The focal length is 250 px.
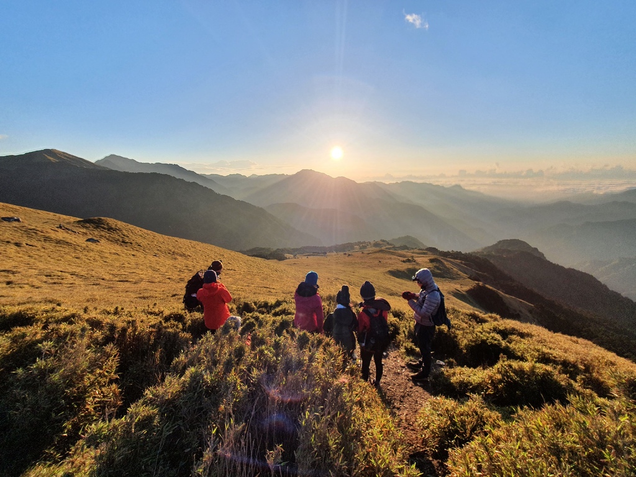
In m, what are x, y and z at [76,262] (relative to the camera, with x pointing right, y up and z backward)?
(-21.50, -2.12, -22.31)

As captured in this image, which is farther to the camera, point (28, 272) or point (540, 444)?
point (28, 272)

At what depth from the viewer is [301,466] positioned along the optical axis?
2367 mm

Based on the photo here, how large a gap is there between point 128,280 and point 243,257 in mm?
24206

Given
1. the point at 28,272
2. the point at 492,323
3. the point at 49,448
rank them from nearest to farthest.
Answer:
the point at 49,448
the point at 492,323
the point at 28,272

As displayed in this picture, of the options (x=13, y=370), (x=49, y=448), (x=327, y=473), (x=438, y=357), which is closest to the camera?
(x=327, y=473)

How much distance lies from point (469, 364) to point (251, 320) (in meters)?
7.16

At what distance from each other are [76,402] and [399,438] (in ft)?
14.4

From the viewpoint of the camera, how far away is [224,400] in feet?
9.86

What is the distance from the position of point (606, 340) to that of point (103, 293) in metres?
38.4

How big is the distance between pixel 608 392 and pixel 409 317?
693cm

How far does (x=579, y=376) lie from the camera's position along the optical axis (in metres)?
4.84

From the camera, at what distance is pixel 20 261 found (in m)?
19.1

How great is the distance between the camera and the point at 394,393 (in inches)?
229

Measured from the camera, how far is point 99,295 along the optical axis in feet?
39.7

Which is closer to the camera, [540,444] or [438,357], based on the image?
[540,444]

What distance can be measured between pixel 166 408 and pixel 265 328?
12.0 feet

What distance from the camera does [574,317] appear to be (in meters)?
36.8

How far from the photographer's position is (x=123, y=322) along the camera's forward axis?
5816 mm

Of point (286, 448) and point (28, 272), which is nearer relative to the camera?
point (286, 448)

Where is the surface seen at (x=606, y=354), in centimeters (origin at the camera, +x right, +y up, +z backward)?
(865, -347, -753)

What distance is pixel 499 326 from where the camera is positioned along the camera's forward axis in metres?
8.86

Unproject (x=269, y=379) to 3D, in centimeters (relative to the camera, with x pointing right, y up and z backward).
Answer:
(-68, -199, -353)
